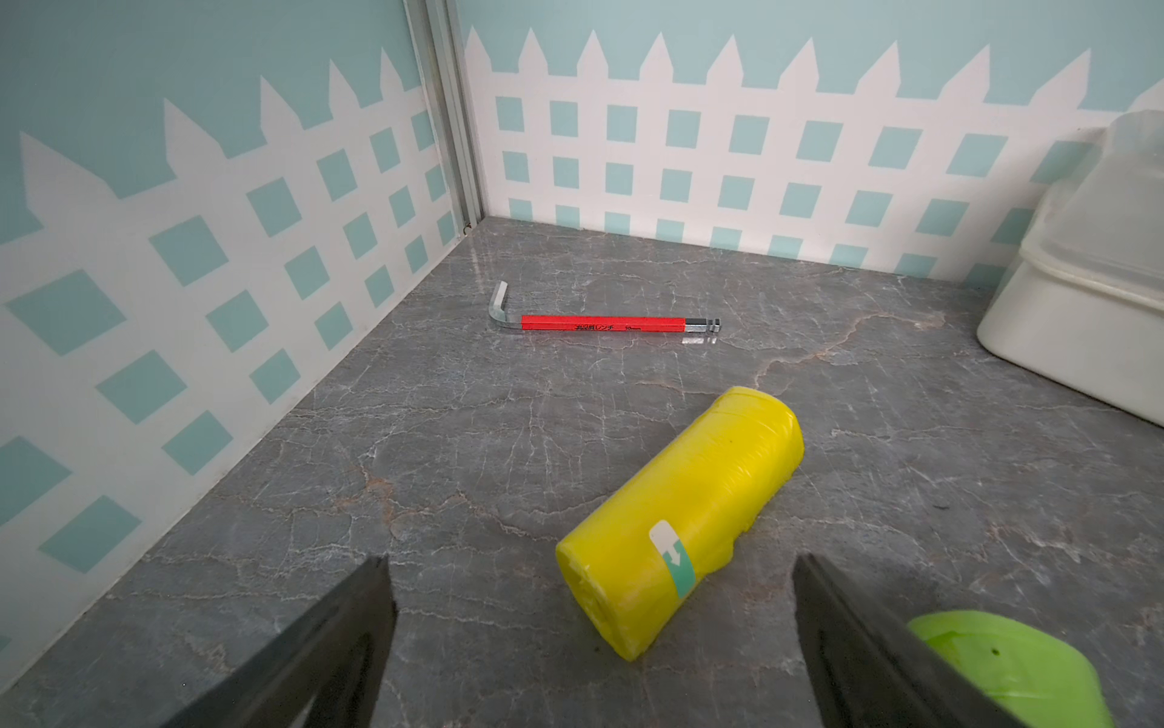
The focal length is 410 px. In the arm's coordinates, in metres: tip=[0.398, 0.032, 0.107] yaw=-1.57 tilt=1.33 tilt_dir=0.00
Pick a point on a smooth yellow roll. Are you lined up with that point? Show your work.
Smooth yellow roll: pixel (656, 537)
Spot straight below the gripper: (590, 697)
Error right in the image ≈ 0.027 m
Error up in the image ≈ 0.039 m
Image right, in the arm's axes = (cos(yaw), sin(yaw)) = (cos(-1.57), sin(-1.57)) = (0.001, -1.000)
Image up, in the arm's axes = (-sin(yaw), cos(yaw)) = (1.000, 0.001)
Move = error right × image right + error up × image up = 0.027 × (0.001, -1.000) + 0.039 × (1.000, 0.001) = (0.039, -0.027) m
Target = tip + move = (0.398, 0.032) + (0.039, -0.027) = (0.437, 0.005) m
Distance to move = √(0.039² + (-0.027)²) = 0.047 m
Lined up (within 0.02 m)? 0.047 ≥ 0.02, so no
